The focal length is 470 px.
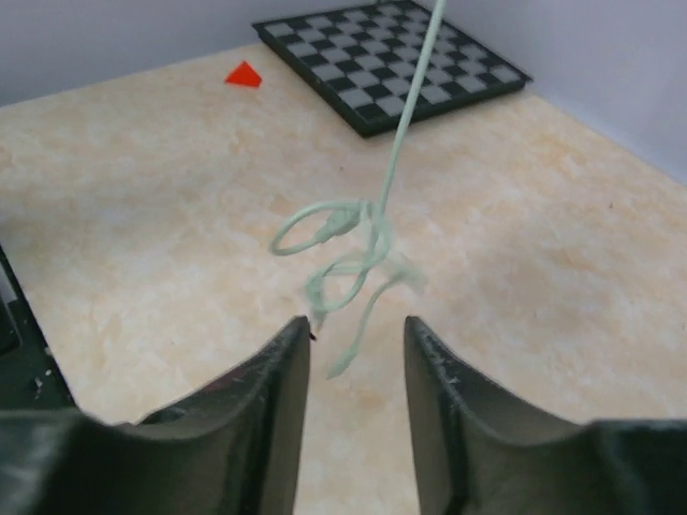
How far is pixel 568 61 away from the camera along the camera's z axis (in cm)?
67.3

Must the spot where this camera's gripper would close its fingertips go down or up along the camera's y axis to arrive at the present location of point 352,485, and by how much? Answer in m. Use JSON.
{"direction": "down", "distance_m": 0.141}

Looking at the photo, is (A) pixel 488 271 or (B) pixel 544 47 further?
(B) pixel 544 47

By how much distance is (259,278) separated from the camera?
17.31 inches

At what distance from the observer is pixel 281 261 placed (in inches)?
17.90

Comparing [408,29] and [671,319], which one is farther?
[408,29]

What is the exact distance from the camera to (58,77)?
643mm

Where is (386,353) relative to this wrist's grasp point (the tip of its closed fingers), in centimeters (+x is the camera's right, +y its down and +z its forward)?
(3.3, 6.1, 24.8)

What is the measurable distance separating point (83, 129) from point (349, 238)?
348 millimetres

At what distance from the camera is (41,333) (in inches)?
15.43

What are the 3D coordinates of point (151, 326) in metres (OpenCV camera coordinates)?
(-0.161, 0.058, 0.399)

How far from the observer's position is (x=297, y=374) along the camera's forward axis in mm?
116

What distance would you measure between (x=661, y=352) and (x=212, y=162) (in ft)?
1.660

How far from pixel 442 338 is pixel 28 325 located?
0.348m

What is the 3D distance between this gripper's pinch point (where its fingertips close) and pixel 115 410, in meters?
0.283

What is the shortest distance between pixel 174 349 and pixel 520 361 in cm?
29.5

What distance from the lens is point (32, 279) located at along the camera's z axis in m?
0.421

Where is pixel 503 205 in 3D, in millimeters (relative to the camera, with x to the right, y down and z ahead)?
(188, -61, 532)

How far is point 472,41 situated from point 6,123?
669mm

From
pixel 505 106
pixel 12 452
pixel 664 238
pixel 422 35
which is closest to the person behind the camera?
pixel 12 452

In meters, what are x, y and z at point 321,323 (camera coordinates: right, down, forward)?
(-0.019, 0.058, 0.411)

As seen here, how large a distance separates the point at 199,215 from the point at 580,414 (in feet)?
1.319

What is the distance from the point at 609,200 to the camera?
55.5 cm

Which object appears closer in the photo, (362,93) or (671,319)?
(671,319)

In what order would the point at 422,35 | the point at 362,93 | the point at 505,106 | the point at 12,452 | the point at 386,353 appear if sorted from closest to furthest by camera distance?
the point at 12,452 < the point at 386,353 < the point at 362,93 < the point at 505,106 < the point at 422,35

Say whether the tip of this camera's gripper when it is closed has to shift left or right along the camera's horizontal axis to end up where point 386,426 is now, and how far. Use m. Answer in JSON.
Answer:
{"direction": "right", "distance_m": 0.030}

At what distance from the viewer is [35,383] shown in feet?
1.176
